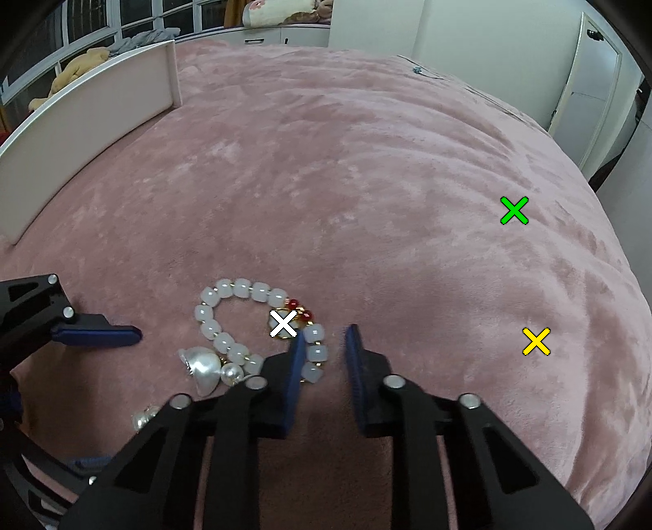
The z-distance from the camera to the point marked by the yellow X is ten centimetres.
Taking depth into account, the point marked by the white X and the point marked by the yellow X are fifteen centimetres apart.
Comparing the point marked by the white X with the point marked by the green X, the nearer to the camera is the point marked by the white X.
